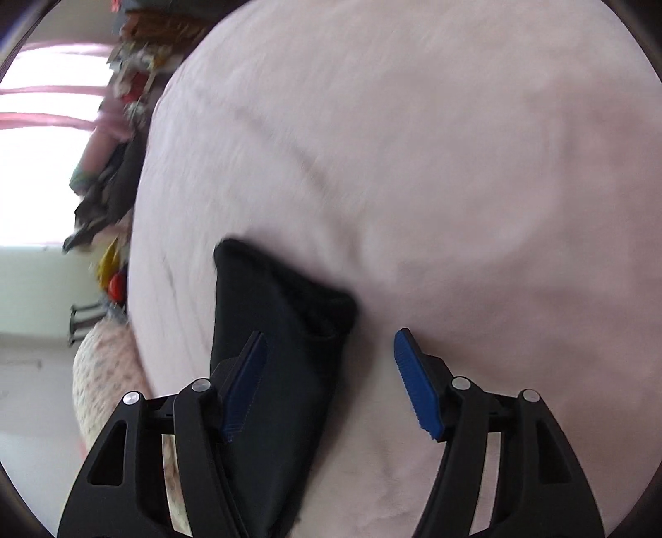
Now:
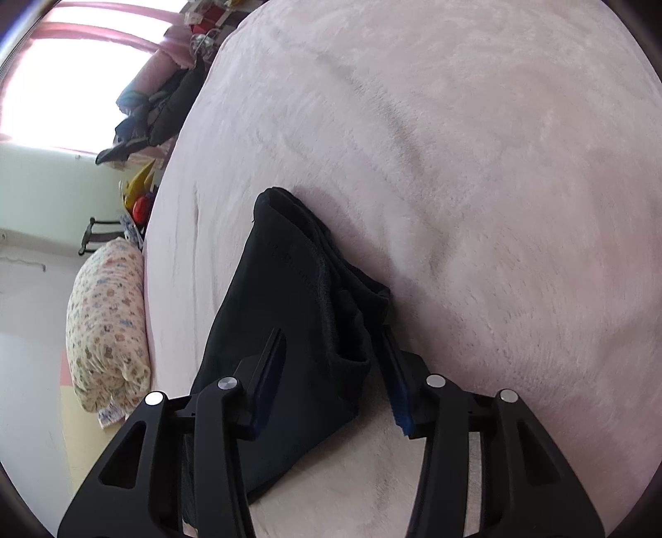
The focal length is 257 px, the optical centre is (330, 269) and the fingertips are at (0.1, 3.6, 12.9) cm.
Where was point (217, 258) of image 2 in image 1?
[198, 310]
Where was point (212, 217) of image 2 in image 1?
[184, 276]
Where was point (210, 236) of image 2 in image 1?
[187, 292]
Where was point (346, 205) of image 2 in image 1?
[281, 233]
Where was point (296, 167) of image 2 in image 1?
[239, 213]
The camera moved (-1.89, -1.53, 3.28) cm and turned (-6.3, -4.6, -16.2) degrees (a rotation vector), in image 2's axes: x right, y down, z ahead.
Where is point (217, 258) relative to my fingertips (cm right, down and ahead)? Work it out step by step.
In image 1: (198, 310)
Lens distortion: large, but it has little effect on this depth
Corrected for the turn = (198, 310) rotated by (6.3, 4.6, 16.2) degrees = (221, 247)
Disparity in y = 247 - 258 = -11 px
Pixels from centre = 247 - 269 = -22 px
Depth = (focal length * move down - pixels from centre * move ahead) / disparity = (257 * (-1.53) - (-22) * 3.28) / (-11) = (-393.21 - (-72.16)) / (-11) = -321.05 / (-11) = 29.2 cm
Right of the camera ~ -13.8 cm
Down from the camera ~ -1.3 cm
Offset = (right, down, depth) - fingertips = (-13.8, -1.3, 29.2) - (0.1, 3.6, 12.9) = (-13.9, -4.9, 16.3) cm
Would the fingertips close on that exact spot? no
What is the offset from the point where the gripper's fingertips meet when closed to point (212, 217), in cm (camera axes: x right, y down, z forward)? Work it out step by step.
In image 1: (184, 276)
Lens distortion: too large to triangulate
Depth ~ 31.7 cm
Right of the camera ~ -15.9 cm
Down from the camera ~ -7.0 cm
Offset = (right, down, depth) - fingertips = (-15.9, -7.0, 31.7) - (0.1, 3.6, 12.9) = (-16.0, -10.6, 18.8) cm
Would the fingertips close on that exact spot? no
